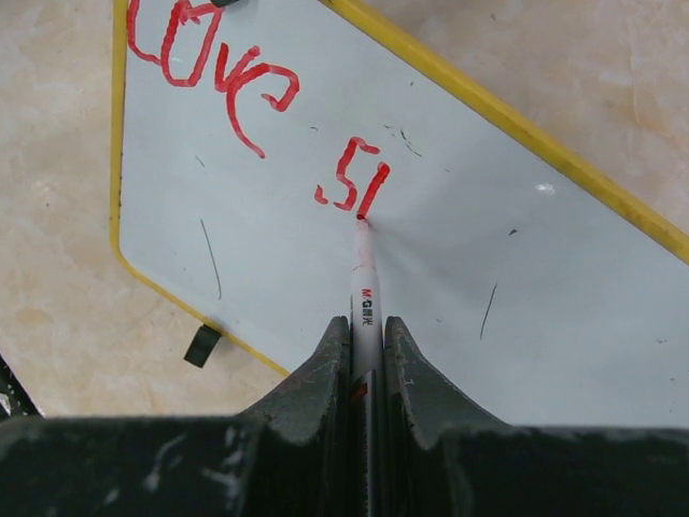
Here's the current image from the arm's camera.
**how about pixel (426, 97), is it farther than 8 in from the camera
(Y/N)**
N

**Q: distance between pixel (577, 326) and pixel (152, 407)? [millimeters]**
approx. 273 mm

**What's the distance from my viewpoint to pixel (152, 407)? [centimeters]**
approx. 32.0 cm

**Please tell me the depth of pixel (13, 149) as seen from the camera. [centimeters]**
approx. 32.0 cm

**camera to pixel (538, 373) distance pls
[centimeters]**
approx. 19.5 cm

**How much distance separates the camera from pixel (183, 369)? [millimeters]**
approx. 319 mm

